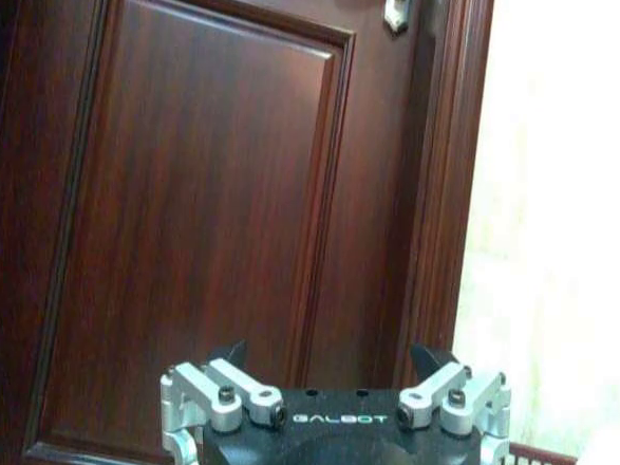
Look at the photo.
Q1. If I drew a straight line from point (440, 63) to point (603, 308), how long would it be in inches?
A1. My estimate is 15.1 inches.

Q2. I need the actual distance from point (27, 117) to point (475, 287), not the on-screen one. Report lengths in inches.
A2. I get 29.0 inches.

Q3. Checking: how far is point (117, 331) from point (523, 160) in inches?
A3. Around 26.9 inches.

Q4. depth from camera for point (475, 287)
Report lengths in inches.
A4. About 20.2 inches.

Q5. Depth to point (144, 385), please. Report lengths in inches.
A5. The camera is 22.3 inches from point (144, 385).

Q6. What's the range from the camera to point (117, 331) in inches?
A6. It's about 22.2 inches away.

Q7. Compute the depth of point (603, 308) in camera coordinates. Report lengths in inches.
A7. Its depth is about 20.8 inches.

